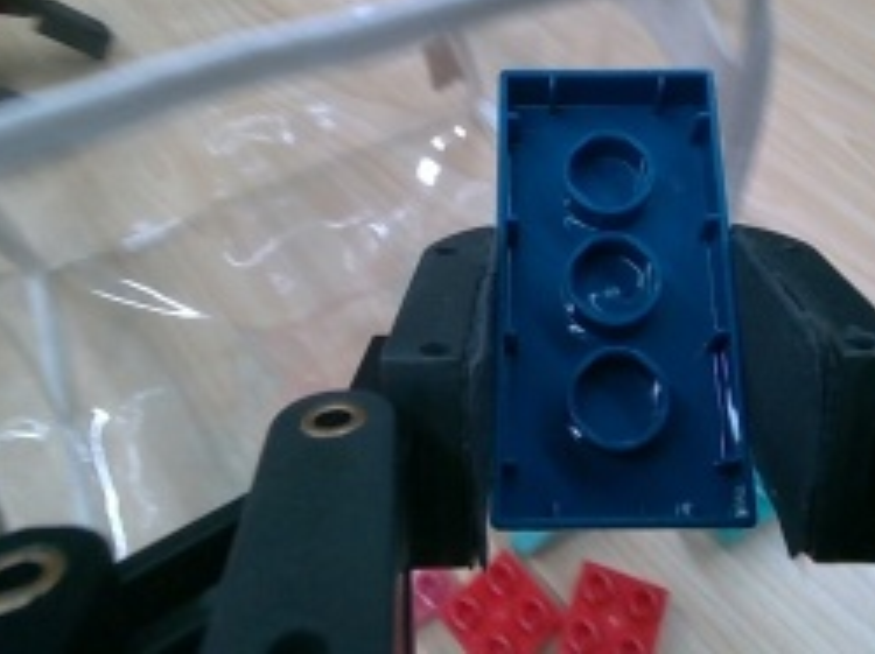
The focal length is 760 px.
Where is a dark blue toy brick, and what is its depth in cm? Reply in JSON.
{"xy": [617, 452], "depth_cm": 8.2}
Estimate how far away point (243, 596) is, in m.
0.046
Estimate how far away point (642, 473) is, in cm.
8.2
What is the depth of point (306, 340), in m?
0.342
